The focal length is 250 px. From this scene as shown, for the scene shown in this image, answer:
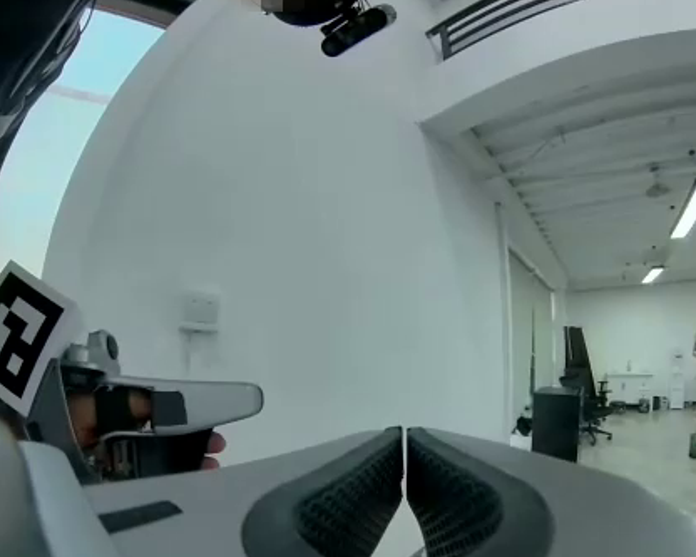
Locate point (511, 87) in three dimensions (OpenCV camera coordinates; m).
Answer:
(0.708, -0.940, 0.892)

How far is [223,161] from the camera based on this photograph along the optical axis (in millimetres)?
668

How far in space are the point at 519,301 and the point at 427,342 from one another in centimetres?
228.5

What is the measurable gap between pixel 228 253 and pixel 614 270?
18.886 feet

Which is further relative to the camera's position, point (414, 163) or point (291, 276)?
point (414, 163)

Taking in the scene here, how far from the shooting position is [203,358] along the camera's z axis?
572 mm

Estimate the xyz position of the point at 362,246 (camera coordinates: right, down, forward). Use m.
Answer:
(0.050, -0.116, 0.919)

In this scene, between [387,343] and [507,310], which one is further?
[507,310]

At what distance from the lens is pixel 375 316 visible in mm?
911

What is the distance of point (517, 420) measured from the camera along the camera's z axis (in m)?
2.210

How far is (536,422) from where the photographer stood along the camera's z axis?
1505mm

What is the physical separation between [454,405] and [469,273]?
78.0 centimetres

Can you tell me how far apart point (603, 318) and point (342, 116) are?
18.246 feet

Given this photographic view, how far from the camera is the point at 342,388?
0.776m

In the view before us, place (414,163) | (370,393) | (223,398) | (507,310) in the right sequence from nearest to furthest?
(223,398) < (370,393) < (414,163) < (507,310)

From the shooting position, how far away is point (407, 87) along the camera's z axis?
127.7 cm

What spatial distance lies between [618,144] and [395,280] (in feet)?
6.482

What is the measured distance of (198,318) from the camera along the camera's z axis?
57.3 cm

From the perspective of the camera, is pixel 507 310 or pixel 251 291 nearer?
pixel 251 291

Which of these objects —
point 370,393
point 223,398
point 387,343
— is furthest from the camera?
point 387,343

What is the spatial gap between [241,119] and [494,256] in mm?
1780

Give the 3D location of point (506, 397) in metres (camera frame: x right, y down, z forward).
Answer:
(1.185, 0.915, 1.551)

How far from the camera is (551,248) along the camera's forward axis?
2.957 metres
